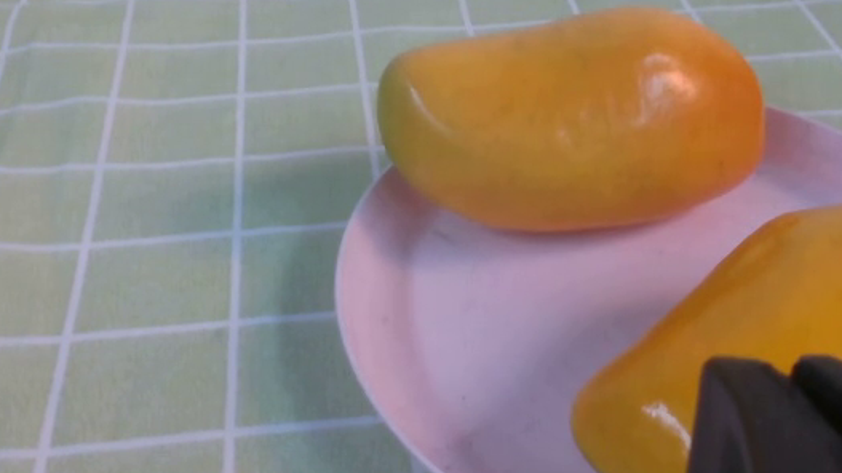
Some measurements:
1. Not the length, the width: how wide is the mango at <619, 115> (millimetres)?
62mm
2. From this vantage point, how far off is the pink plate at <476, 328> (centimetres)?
27.9cm
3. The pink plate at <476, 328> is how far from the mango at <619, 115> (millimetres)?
72mm
